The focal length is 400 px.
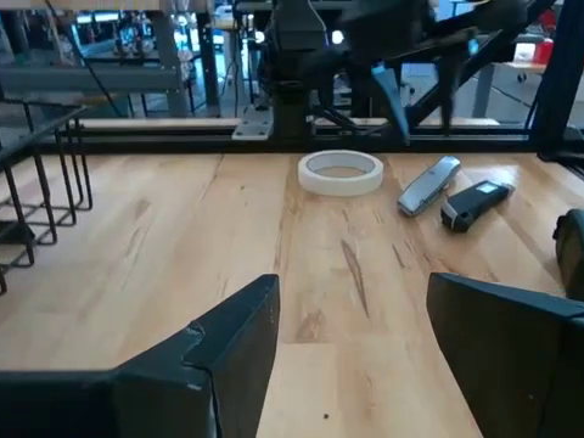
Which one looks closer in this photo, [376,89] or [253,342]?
[253,342]

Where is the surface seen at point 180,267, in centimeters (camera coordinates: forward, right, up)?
(32.7, -8.9, -3.9)

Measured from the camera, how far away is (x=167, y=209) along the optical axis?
417 mm

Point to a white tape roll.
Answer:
[341, 173]

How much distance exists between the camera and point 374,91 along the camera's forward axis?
349 millimetres

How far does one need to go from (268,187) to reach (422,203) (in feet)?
0.566

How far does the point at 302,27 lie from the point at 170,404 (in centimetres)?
50.1

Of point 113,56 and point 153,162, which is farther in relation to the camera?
point 113,56

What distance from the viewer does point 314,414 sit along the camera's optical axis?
20.6 centimetres

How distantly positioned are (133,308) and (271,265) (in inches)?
4.14

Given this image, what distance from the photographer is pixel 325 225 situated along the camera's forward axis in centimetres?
37.7

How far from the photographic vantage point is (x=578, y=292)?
0.829 ft

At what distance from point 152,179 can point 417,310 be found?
35.2 cm

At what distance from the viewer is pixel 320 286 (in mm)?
298

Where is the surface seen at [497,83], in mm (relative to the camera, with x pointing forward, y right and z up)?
(3276, 1778, 1179)

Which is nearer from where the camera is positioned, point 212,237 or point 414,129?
point 212,237

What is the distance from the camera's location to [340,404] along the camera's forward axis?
0.209m

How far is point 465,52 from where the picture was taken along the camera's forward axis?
0.306 metres
